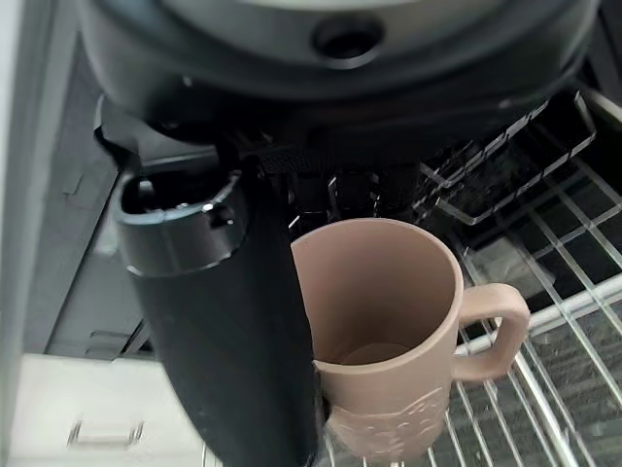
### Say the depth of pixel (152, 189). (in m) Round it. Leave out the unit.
0.06

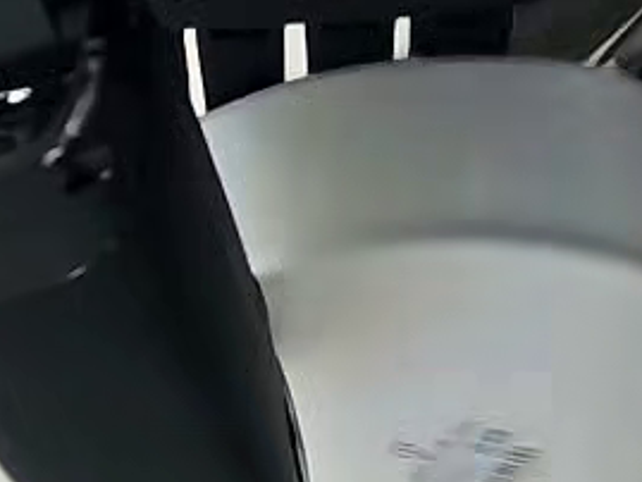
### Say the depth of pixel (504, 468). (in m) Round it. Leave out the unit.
0.15

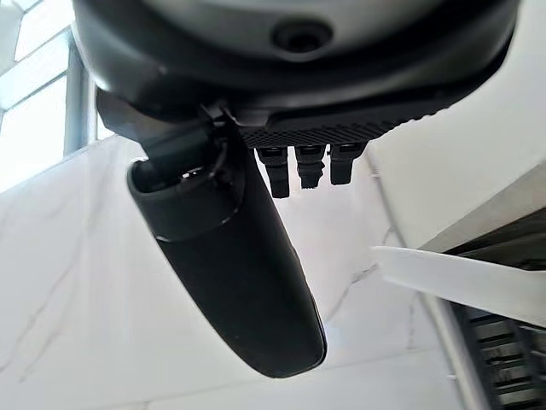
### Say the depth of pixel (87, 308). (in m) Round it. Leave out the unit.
0.74

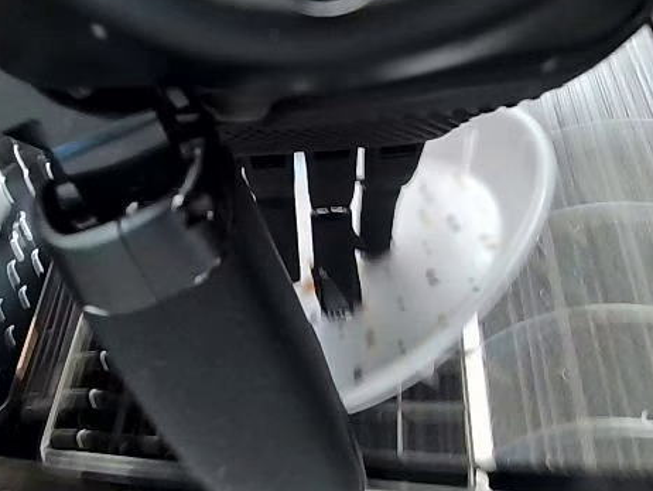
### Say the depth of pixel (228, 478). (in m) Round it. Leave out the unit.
0.08

